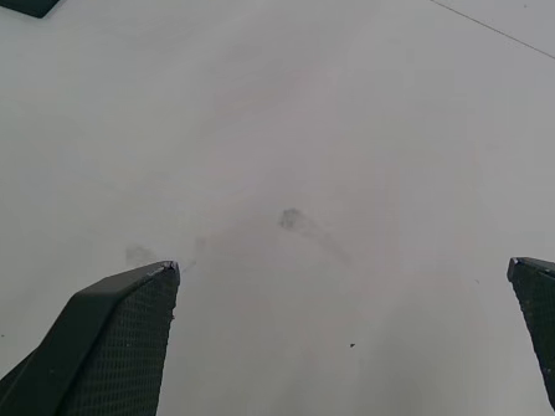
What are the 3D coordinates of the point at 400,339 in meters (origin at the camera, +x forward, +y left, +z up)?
(0.155, -0.040, -0.043)

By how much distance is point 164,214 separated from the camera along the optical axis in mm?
181

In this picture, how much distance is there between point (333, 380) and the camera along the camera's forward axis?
14.8cm

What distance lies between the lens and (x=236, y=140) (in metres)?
0.20

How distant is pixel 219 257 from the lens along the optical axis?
0.17m

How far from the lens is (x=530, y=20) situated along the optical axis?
263 mm

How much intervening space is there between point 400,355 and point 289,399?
37 mm

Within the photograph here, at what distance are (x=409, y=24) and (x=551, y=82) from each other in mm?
76

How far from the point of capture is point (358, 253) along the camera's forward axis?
6.96 inches

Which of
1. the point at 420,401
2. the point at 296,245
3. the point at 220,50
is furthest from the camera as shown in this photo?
the point at 220,50

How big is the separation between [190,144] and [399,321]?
106mm

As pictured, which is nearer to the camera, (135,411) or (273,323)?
(135,411)

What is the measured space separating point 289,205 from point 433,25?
13.7 cm

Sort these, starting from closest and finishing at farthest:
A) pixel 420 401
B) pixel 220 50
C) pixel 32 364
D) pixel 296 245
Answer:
1. pixel 32 364
2. pixel 420 401
3. pixel 296 245
4. pixel 220 50

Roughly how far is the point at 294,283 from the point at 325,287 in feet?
0.04

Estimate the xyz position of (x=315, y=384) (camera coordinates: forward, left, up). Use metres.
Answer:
(0.147, -0.012, -0.054)

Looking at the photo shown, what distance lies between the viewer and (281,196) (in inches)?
7.46

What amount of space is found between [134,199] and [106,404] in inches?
4.90

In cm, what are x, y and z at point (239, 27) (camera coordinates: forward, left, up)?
(24.1, 1.8, 8.6)

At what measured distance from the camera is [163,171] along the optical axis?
19.2cm

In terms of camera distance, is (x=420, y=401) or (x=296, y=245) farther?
(x=296, y=245)

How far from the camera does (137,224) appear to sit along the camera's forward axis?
0.18m

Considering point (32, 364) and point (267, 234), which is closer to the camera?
point (32, 364)
